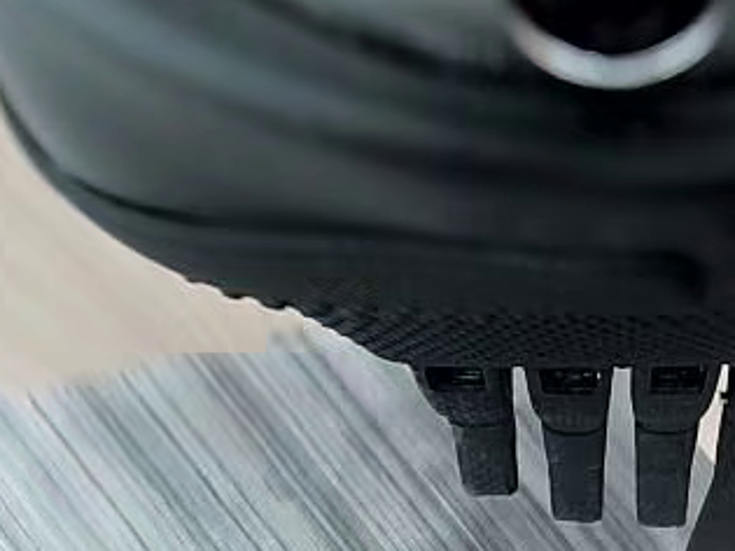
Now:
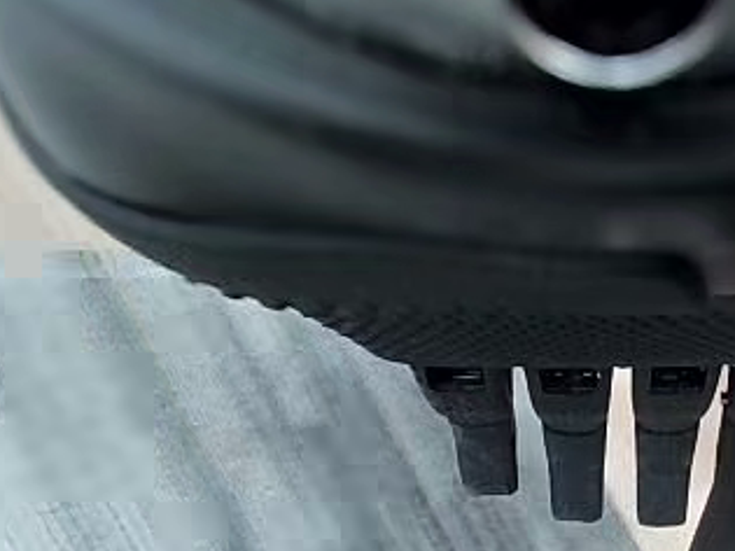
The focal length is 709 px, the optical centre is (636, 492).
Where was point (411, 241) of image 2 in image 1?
on the gripper
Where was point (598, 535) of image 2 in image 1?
hidden
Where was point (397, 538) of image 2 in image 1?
out of view
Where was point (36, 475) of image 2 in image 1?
[221, 550]
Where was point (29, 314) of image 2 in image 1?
[183, 406]
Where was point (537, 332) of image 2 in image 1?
on the gripper
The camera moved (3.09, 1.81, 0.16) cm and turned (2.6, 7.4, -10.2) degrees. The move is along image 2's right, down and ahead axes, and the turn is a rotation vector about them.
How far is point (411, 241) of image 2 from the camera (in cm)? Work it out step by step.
Match in image 1: it moves with the camera, so can't triangulate
Depth by eye ≈ 5.4 cm
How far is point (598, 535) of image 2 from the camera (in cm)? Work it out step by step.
Match in image 1: hidden, so can't triangulate
Depth by eye ≈ 63.6 cm
